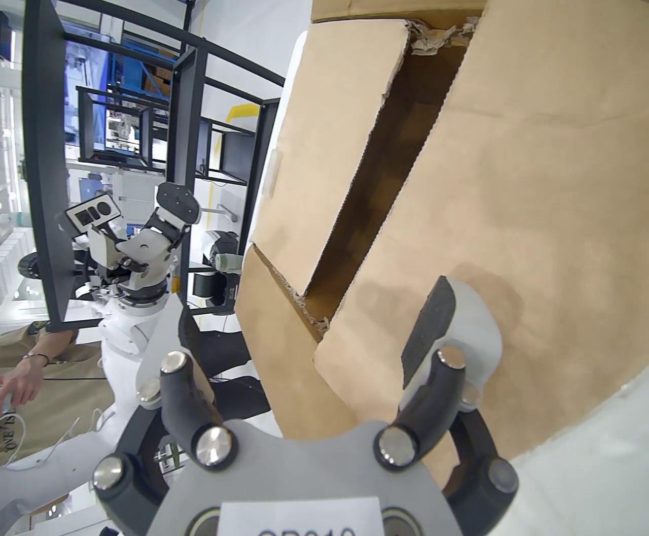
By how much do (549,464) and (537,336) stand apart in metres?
0.23

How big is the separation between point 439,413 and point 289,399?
218 millimetres

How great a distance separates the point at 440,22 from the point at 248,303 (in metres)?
0.32

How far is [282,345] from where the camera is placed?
0.26 metres

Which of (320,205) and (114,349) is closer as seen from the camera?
(320,205)

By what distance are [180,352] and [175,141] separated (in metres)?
0.92

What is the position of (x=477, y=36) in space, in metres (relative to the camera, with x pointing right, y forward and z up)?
(0.083, 0.108, 0.116)

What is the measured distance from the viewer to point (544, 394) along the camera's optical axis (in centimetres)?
9.7

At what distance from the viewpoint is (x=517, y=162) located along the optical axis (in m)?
0.10

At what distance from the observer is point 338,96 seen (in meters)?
0.19

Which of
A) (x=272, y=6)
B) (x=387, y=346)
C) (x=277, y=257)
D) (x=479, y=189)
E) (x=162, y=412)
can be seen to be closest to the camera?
(x=162, y=412)

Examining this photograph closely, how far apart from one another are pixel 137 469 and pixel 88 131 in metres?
1.62

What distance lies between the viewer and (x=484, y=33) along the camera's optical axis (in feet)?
0.35

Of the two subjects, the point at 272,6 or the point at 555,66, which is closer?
the point at 555,66

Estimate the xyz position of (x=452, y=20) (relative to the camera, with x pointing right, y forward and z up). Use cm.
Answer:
(7.9, 12.1, 13.8)

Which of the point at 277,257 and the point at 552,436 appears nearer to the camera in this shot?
the point at 552,436

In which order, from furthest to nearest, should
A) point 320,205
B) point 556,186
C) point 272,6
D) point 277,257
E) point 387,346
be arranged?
point 272,6 > point 277,257 > point 320,205 > point 387,346 > point 556,186

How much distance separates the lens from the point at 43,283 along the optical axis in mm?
568

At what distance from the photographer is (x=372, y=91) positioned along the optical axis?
0.17 meters

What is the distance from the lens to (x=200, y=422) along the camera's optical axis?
6.5 centimetres

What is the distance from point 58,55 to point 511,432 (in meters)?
1.01

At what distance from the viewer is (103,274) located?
27.4 centimetres

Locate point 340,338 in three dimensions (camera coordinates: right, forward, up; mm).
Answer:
(22, 192, -56)
